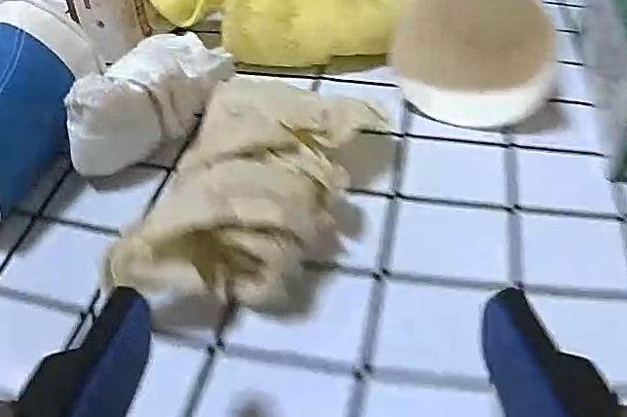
> Because of the cardboard box at (109, 5), which side of the frame is the risky lane, left or right?
A. right
B. left
B
> To move the cardboard box at (109, 5) farther from the frame's centre, would a left or right pan of the camera help?
A. left
B. right
B
> To reach the white tissue at (147, 101) from the image centre, should the gripper move towards or away from the image's left edge?
A. towards
B. away from
A
